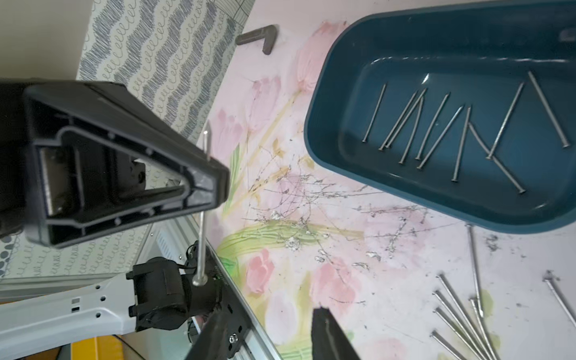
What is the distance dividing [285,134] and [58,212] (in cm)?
35.6

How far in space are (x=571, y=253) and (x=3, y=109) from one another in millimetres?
362

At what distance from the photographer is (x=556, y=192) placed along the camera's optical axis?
0.778ft

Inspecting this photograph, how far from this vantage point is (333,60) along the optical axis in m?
0.329

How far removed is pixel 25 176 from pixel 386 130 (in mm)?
328

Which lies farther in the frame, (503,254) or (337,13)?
(337,13)

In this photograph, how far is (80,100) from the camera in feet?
0.335

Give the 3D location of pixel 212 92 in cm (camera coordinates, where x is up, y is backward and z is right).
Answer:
(19.8, -63.8, -18.5)

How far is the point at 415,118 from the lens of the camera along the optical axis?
1.037ft

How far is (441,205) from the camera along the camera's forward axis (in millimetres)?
232

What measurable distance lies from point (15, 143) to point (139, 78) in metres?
0.494

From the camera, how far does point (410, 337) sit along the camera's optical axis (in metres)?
0.292

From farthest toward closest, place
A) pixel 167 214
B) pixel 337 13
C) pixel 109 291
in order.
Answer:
pixel 337 13 → pixel 109 291 → pixel 167 214

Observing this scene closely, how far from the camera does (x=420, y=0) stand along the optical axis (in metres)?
0.334

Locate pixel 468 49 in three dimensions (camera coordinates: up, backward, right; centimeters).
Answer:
(12.3, -28.3, 17.9)

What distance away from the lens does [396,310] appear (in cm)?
30.3

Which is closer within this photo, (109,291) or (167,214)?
(167,214)

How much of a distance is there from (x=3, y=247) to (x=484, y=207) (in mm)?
800

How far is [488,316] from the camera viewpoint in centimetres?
25.7

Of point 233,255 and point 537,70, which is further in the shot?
point 233,255

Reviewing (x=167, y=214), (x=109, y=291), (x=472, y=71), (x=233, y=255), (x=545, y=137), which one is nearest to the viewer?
(x=167, y=214)

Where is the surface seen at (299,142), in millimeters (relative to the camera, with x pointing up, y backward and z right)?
(56, -421, 16)

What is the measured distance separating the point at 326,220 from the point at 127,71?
46.2 cm
